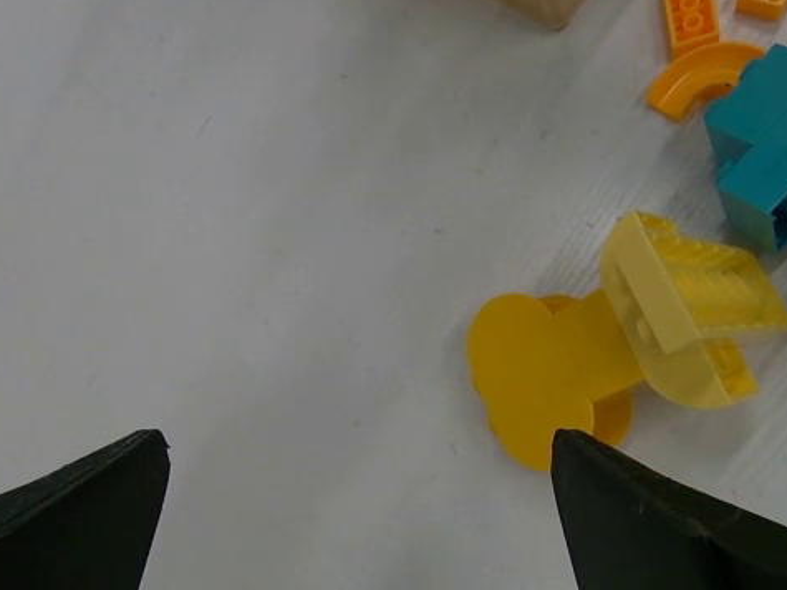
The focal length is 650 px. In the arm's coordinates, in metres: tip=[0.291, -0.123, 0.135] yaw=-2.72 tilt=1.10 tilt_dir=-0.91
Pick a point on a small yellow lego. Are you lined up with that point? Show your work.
Small yellow lego: at (557, 360)
Where the gripper would land if lowered straight down: (495, 456)
Error right in the image ≈ 0.033 m
Error up in the image ≈ 0.029 m
Image right, in the arm's axes = (cos(yaw), sin(yaw)) = (cos(-2.72), sin(-2.72)) = (-0.912, -0.409)
Image up, in the arm's axes = (-sin(yaw), cos(yaw)) = (0.409, -0.912)
Move = error right * image right + error up * image up = 0.033 * (-0.912, -0.409) + 0.029 * (0.409, -0.912) = (-0.018, -0.040) m
New position = tip + move = (0.291, -0.123) + (-0.018, -0.040) = (0.273, -0.163) m
Distance to move = sqrt((-0.018)^2 + (-0.040)^2) = 0.044 m
Lined up (within 0.02 m)? 0.044 >= 0.02, so no
